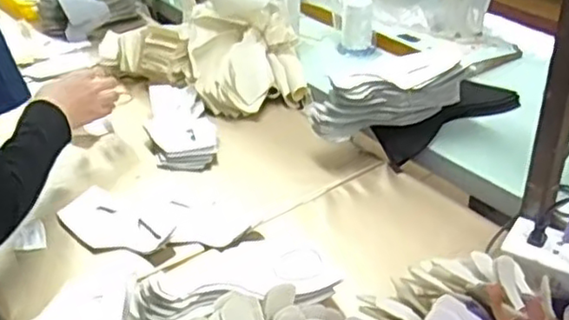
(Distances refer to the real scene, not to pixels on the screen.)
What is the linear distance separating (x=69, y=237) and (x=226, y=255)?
0.203 metres

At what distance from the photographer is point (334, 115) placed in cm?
94.9

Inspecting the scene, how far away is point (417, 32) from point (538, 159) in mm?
536

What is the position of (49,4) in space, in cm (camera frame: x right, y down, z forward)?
(-44.7, -29.6, 134.2)

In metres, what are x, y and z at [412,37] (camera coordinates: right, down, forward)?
(0.234, -0.224, 1.219)

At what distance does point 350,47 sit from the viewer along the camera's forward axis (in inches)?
48.56

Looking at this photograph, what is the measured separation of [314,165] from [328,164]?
0.022 m

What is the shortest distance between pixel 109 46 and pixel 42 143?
40.5 centimetres

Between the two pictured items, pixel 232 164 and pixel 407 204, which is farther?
pixel 232 164

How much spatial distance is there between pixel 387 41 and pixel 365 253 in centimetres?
55.6

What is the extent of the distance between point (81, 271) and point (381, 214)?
0.366m

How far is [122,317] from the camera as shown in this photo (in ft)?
2.309

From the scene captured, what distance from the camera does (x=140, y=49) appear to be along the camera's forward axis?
1179 mm

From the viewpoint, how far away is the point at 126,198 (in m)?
0.908

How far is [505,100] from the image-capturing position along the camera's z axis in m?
1.049

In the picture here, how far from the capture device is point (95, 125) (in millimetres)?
1047

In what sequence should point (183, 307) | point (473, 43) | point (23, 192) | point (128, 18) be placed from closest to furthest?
point (183, 307) → point (23, 192) → point (473, 43) → point (128, 18)

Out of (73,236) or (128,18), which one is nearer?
(73,236)

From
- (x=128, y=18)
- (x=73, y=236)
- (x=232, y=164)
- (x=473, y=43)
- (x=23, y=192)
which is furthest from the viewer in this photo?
(x=128, y=18)

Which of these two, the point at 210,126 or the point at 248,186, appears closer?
the point at 248,186

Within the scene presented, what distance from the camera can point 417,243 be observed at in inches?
31.70

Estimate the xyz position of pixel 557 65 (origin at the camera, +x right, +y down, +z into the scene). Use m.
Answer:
(0.289, -0.100, 0.691)

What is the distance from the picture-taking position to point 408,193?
891 millimetres
